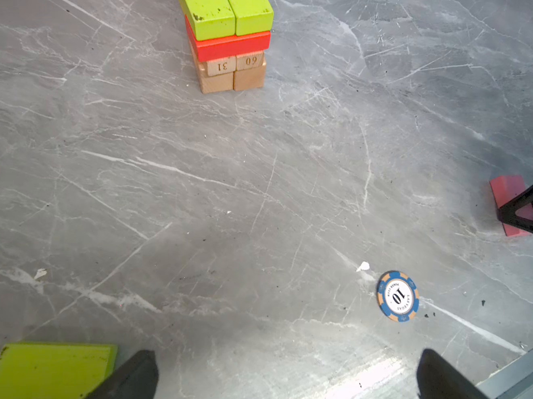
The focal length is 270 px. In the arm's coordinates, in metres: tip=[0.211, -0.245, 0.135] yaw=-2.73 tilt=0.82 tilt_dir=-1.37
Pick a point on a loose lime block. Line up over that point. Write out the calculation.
Loose lime block: pixel (50, 373)
Where the gripper would land: (248, 336)
Error right in the picture ≈ -0.122 m
Error up in the picture ≈ -0.017 m
Picture right, in the arm's axes = (cos(yaw), sin(yaw)) = (cos(-2.73), sin(-2.73)) = (-0.916, -0.400)
Picture up, in the arm's axes = (-sin(yaw), cos(yaw)) = (0.400, -0.916)
Move = error right × picture right + error up × picture up = -0.122 × (-0.916, -0.400) + (-0.017) × (0.400, -0.916) = (0.105, 0.064) m
Target = tip + move = (0.211, -0.245) + (0.105, 0.064) = (0.316, -0.181) m
Length of the move = √(0.105² + 0.064²) = 0.123 m
Lined up before moving (within 0.02 m)? 0.123 ≥ 0.02, so no
